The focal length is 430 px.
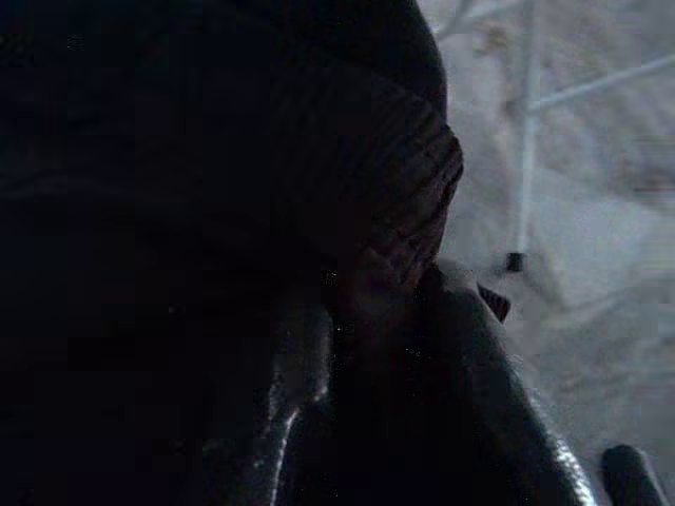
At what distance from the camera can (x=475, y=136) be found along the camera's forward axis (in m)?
0.788

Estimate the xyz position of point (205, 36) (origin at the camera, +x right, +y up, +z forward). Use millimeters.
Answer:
(-28, 44, 86)

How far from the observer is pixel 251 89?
84 millimetres

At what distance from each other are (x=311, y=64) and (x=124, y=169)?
1.71 inches

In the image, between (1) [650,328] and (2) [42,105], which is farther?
(1) [650,328]

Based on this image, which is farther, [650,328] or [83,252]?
[650,328]

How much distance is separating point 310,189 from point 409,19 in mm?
45

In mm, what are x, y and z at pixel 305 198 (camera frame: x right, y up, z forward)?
(-7, 10, 80)

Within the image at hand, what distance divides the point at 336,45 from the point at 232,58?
2.1cm

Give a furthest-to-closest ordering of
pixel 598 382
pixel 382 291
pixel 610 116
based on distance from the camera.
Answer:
1. pixel 610 116
2. pixel 598 382
3. pixel 382 291

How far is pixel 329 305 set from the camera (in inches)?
2.74

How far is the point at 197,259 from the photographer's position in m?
0.088

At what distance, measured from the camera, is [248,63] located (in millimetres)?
84

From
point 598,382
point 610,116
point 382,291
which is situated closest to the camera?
point 382,291

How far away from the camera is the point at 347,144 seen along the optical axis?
79 millimetres

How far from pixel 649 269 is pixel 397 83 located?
30.00 inches

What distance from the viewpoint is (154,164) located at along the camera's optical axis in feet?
0.287

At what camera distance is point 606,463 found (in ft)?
1.899

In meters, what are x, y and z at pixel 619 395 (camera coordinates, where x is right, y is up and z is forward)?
(0.393, -0.201, 0.608)

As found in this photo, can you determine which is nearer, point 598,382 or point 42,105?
point 42,105

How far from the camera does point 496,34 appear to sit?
2.853 ft

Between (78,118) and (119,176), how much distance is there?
0.015 m
